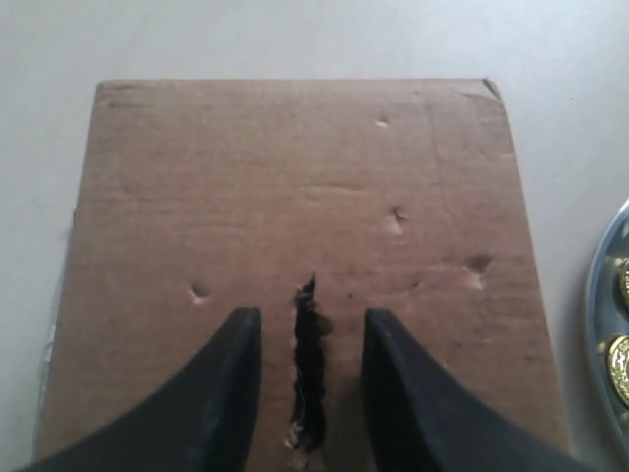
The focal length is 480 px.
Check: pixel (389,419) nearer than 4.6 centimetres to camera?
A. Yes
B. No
B
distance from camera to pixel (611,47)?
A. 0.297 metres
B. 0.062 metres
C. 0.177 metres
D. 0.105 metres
A
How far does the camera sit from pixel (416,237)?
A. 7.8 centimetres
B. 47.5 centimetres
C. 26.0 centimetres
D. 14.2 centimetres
D
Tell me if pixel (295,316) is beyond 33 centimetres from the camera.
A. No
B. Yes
A
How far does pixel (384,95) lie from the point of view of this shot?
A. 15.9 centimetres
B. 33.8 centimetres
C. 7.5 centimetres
A
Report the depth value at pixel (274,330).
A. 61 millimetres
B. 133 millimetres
B
